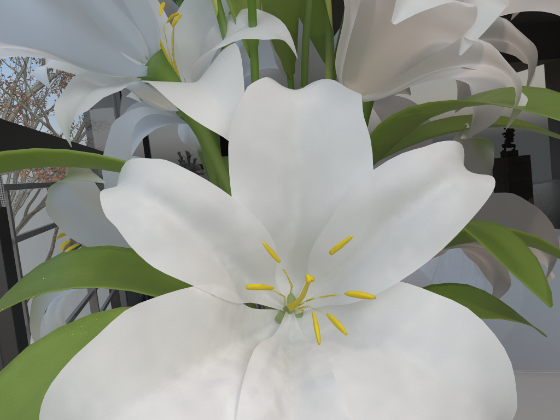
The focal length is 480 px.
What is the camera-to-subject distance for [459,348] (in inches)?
8.4

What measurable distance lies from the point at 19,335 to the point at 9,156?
831 mm

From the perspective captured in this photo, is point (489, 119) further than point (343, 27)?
Yes

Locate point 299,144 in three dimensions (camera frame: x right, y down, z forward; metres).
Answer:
(0.01, -0.03, 0.24)

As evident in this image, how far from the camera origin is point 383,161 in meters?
0.50

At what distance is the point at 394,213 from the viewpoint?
224 millimetres

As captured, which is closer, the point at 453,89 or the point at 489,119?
the point at 489,119

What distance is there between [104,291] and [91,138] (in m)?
2.00

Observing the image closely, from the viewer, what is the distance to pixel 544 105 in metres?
0.24

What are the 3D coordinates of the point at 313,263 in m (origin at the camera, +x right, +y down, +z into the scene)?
(0.02, 0.03, 0.26)

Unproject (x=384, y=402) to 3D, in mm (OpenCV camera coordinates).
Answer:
(44, 82, 203)

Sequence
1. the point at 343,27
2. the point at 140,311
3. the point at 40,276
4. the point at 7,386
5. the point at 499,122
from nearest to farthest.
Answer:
1. the point at 140,311
2. the point at 7,386
3. the point at 343,27
4. the point at 40,276
5. the point at 499,122

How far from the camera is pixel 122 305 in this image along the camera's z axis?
4.10 meters

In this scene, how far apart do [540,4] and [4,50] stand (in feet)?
1.05

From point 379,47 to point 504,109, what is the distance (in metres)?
4.31

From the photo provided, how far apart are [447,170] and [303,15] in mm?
213

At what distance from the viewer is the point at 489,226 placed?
296mm

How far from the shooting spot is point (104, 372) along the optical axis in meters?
0.19

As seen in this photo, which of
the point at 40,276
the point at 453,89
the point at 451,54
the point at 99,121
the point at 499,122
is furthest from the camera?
the point at 99,121

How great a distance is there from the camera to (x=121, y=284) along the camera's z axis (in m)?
0.29

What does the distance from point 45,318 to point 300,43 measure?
34cm

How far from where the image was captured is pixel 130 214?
213 millimetres

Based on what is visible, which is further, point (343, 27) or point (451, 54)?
point (343, 27)
